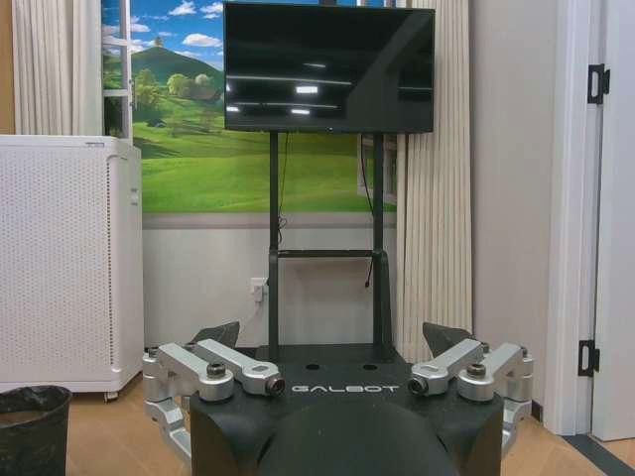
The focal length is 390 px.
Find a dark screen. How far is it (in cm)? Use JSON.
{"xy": [327, 66], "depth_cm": 176.7}
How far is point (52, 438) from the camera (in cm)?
90.0
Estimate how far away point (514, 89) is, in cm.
159.4
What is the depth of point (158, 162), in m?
2.01
